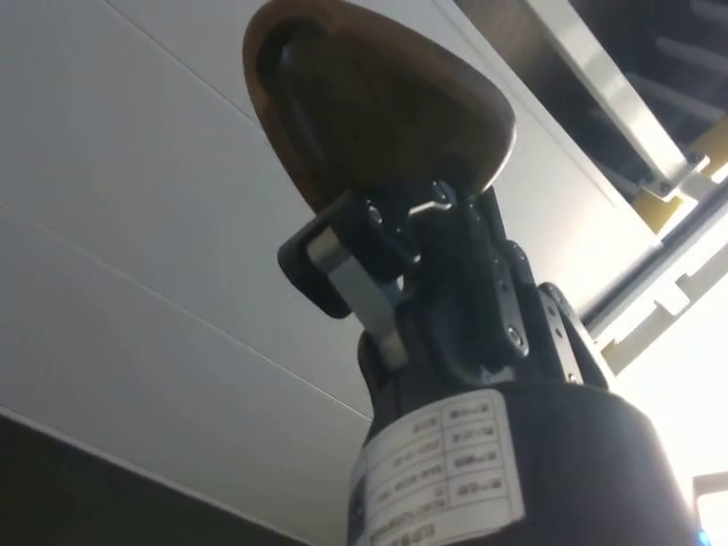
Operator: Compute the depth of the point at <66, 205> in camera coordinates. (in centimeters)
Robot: 139.6 centimeters
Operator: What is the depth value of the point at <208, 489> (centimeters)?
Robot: 197.8 centimeters
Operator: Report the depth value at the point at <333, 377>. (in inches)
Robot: 73.8 inches
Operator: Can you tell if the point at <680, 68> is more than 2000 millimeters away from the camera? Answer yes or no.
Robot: Yes
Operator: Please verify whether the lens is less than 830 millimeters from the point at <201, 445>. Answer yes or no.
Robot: No
